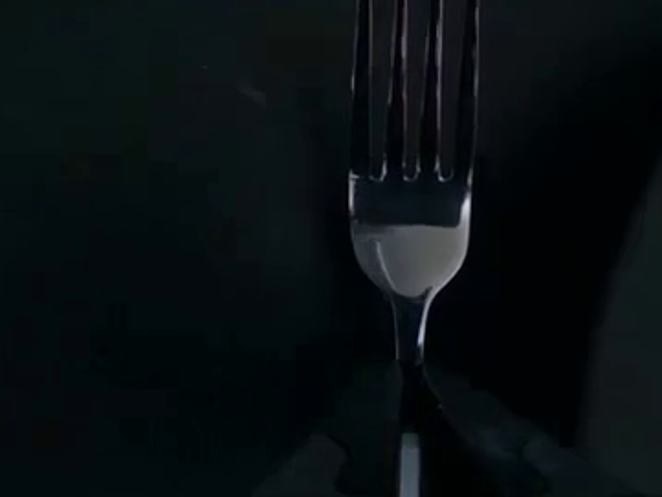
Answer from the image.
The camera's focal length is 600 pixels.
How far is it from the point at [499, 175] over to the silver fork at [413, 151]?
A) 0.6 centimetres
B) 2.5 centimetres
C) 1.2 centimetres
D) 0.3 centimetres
B
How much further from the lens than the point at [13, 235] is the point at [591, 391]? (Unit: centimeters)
2.9 centimetres.
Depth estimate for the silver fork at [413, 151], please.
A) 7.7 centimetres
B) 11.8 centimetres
B
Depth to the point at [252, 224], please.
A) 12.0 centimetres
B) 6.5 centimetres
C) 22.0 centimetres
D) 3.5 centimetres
A
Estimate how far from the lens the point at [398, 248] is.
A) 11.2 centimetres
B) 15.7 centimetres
A
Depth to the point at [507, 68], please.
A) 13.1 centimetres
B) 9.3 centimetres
A
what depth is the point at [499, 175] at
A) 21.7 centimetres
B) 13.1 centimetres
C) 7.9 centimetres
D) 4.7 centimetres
B
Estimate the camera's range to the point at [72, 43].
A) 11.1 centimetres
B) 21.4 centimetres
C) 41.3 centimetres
A
